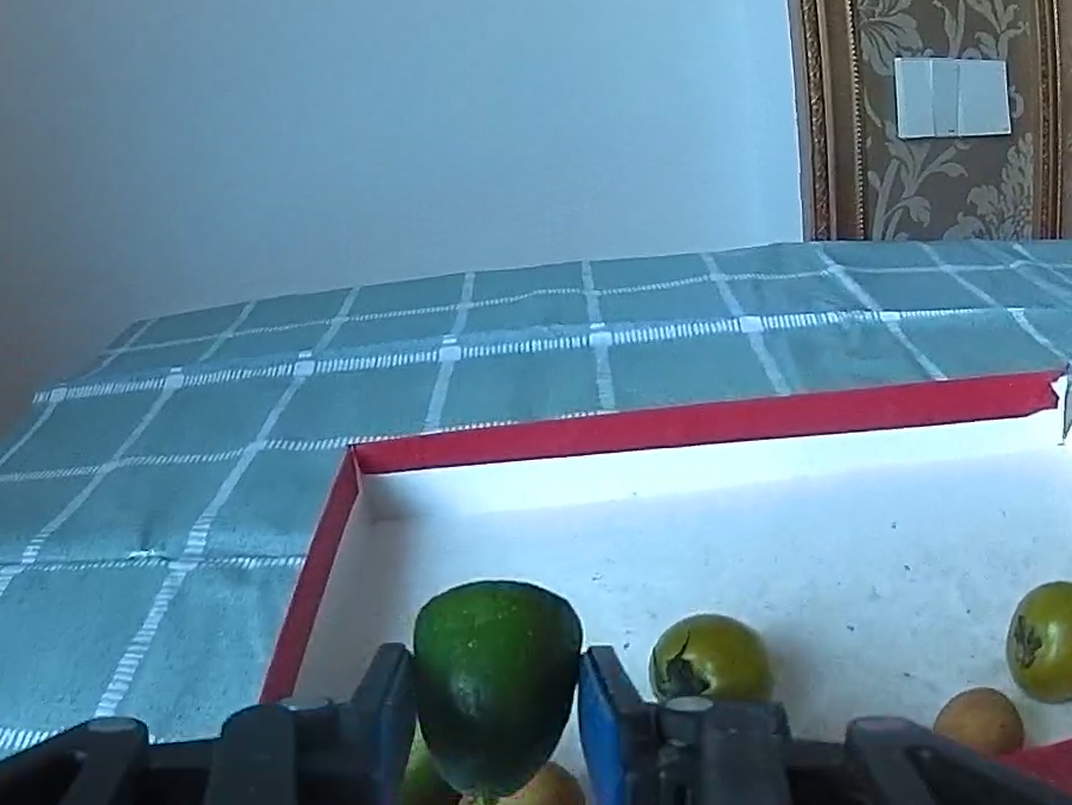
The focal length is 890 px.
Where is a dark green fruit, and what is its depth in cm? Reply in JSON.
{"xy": [495, 692], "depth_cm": 14.5}
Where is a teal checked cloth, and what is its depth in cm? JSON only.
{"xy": [110, 516], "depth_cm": 39.0}
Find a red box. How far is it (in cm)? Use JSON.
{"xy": [762, 420], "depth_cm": 34.0}
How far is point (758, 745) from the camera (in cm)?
9.0
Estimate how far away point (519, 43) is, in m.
0.786
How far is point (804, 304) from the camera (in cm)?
53.9
